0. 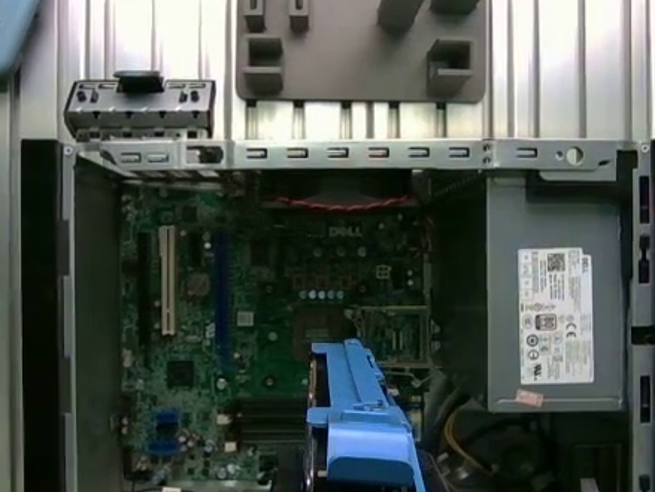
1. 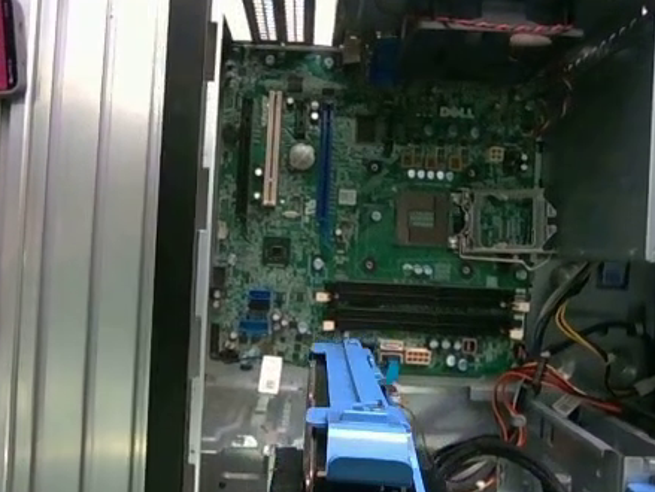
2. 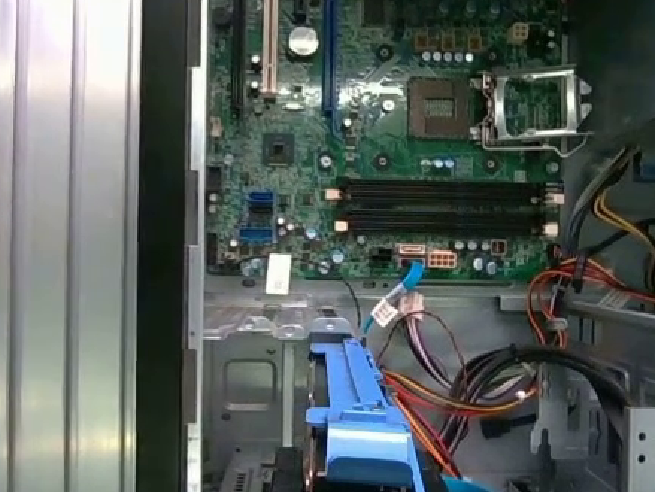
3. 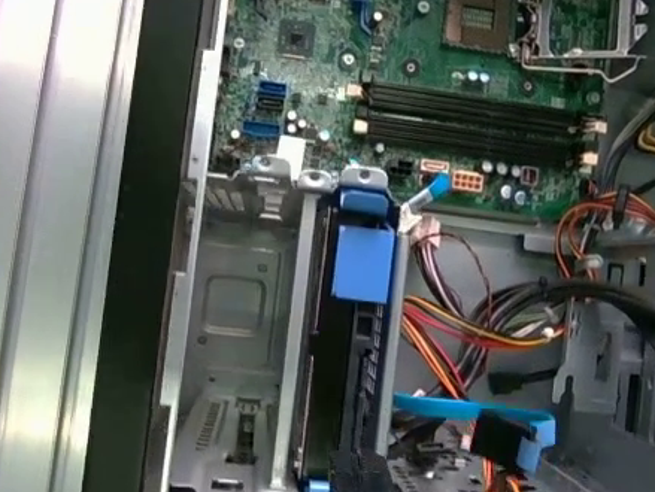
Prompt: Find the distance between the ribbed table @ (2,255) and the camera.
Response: Maybe 34.7 cm.

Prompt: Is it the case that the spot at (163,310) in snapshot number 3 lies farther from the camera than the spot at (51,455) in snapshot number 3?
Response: No.

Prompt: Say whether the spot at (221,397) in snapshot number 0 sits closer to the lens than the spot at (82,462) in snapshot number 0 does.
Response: No.

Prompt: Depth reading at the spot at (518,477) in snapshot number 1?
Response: 41.5 cm, roughly.

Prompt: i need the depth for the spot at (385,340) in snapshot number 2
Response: 41.2 cm from the camera.

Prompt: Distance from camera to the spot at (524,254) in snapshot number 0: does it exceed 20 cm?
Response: Yes.

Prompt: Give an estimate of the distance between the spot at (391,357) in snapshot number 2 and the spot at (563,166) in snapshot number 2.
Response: Roughly 18.2 cm.

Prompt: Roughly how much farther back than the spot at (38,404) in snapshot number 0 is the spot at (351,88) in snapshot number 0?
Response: The gap is 17.5 cm.

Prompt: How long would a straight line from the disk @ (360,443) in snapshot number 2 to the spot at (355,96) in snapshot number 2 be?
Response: roughly 31.9 cm

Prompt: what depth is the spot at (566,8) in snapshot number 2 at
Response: Approximately 41.3 cm.

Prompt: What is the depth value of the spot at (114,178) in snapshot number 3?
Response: The camera is 35.5 cm from the spot at (114,178) in snapshot number 3.

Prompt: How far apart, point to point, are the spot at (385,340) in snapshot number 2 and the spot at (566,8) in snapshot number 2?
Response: The distance is about 26.2 cm.

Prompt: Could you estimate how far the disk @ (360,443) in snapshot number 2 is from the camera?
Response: Depth: 11.9 cm.

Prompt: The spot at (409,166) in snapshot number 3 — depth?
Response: 35.2 cm, roughly.

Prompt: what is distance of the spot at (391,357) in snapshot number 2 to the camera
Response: Maybe 41.1 cm.

